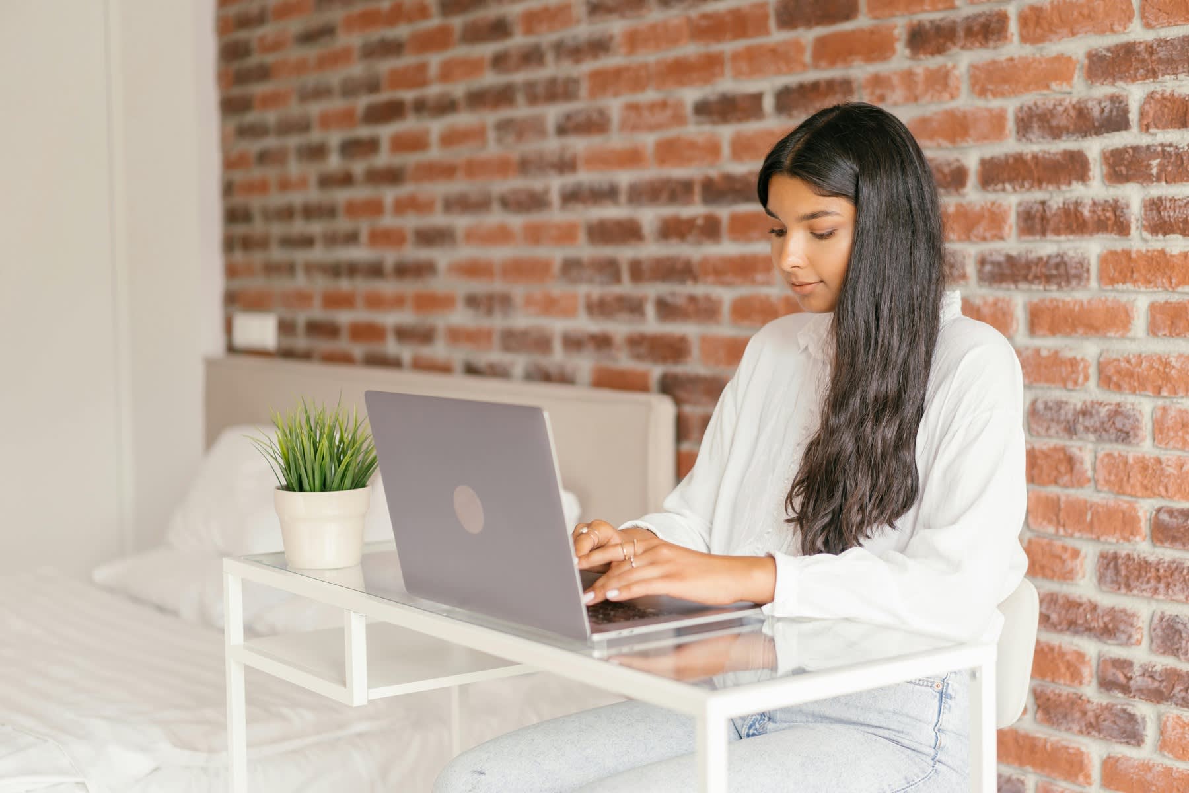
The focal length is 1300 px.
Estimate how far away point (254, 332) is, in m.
3.807
